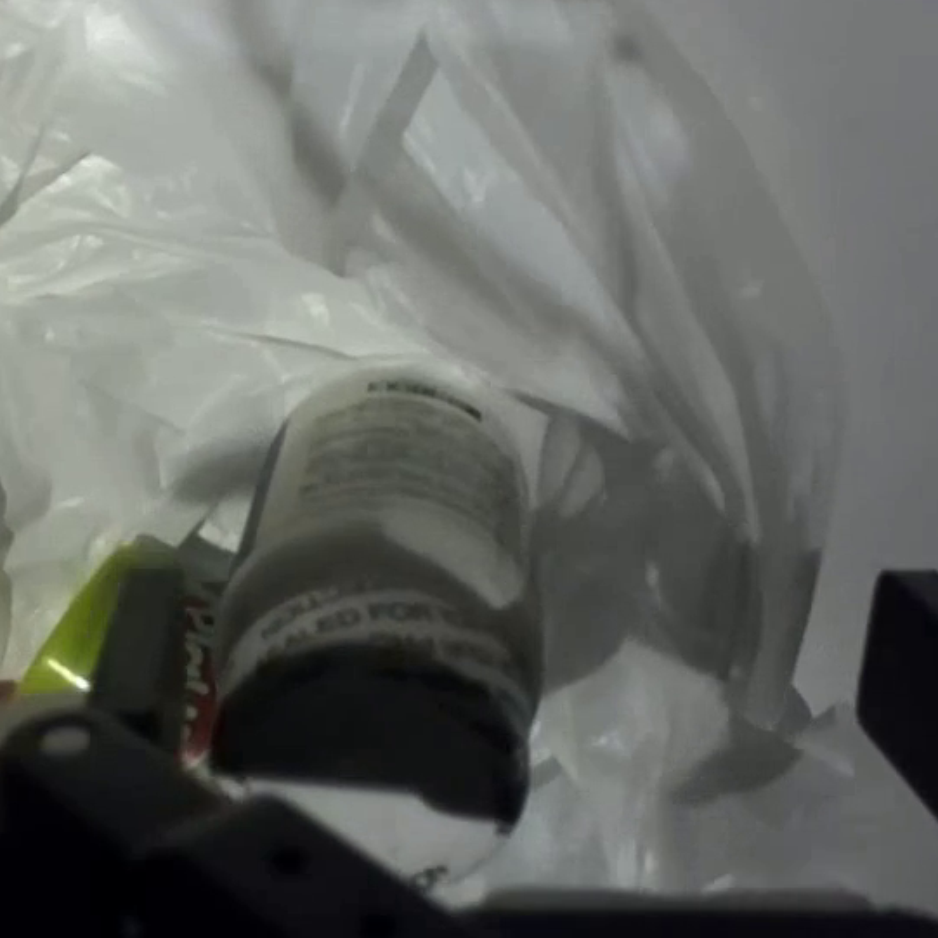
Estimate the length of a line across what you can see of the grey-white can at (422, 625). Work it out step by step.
Physical size ~ 4.1 cm
Edge pixels: (219, 620), (536, 629)
Apparent size = sqrt((536 - 219)**2 + (629 - 620)**2) = 317 px
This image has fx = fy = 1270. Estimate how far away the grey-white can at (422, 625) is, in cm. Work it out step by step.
Distance from the camera = focal length * physical size / apparent size = 1270 * 4.1 / 317 = 16.4 cm
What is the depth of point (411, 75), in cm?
16.8
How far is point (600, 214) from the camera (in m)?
0.18
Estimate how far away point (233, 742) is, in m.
0.15
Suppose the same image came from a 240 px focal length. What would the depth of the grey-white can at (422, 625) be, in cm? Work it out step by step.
Distance from the camera = focal length * physical size / apparent size = 240 * 4.1 / 317 = 3.1 cm
